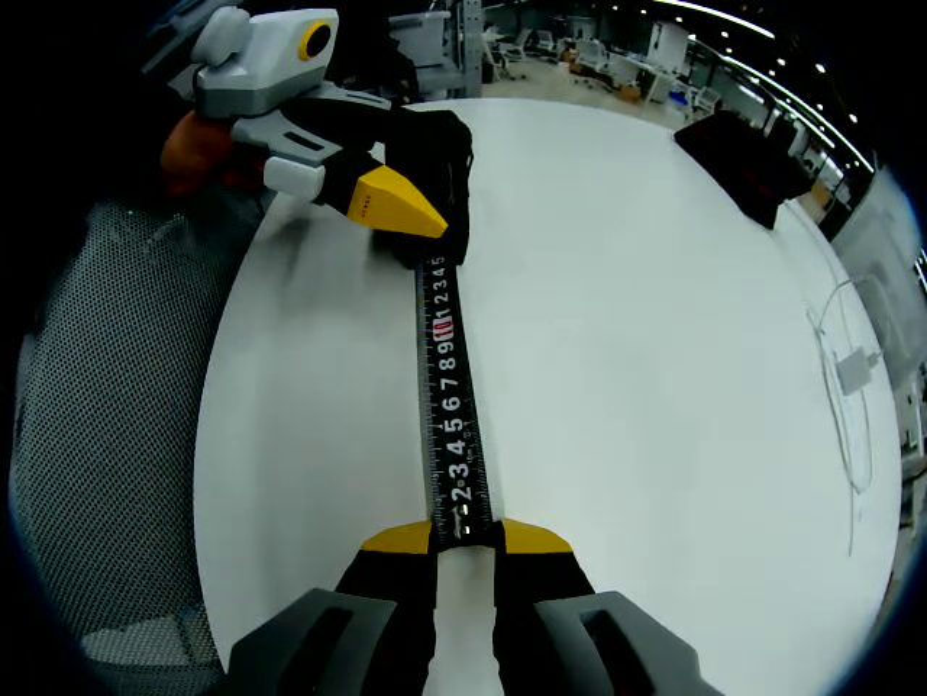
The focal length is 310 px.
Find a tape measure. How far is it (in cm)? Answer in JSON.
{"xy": [461, 514], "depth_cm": 10.5}
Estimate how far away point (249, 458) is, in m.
0.13
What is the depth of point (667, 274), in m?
0.17
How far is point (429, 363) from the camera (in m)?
0.14
